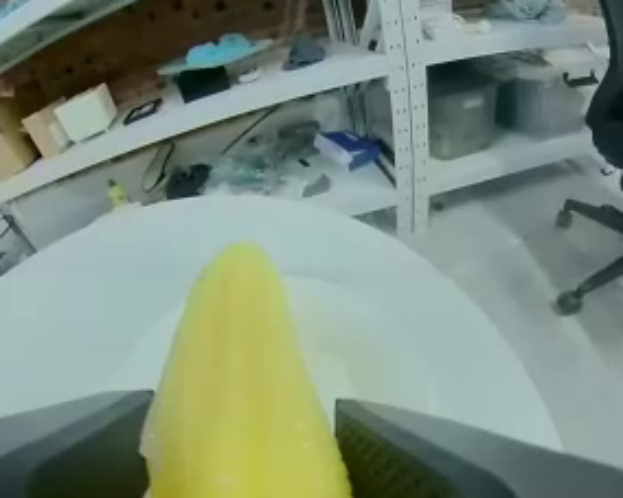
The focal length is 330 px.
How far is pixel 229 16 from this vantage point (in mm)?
1105

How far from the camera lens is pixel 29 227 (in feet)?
4.509

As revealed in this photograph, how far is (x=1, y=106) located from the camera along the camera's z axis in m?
0.676

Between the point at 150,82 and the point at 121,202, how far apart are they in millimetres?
572

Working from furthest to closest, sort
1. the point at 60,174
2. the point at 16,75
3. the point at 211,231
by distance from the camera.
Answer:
the point at 16,75 → the point at 60,174 → the point at 211,231

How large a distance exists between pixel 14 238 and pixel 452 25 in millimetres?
1605

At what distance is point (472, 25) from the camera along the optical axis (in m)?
0.810

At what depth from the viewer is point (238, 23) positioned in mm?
1130

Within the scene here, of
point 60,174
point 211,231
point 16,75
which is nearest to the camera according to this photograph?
point 211,231

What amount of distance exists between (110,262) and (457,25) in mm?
1003

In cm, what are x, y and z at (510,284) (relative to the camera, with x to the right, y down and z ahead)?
(57.0, 10.1, 91.1)

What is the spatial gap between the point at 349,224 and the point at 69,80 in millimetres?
1531

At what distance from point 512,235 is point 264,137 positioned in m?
0.930

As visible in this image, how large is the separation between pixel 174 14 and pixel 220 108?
687 millimetres

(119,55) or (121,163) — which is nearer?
(119,55)

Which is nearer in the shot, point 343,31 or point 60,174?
point 60,174

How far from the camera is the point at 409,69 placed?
78.9cm

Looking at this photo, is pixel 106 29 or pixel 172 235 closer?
pixel 172 235

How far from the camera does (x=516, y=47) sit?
31.23 inches

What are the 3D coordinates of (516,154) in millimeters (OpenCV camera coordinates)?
(701, -307, 1046)

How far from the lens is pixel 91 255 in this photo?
27.7 centimetres

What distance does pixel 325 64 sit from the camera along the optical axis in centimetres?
81.2

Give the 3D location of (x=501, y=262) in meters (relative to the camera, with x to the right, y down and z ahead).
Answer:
(0.576, 0.041, 0.971)
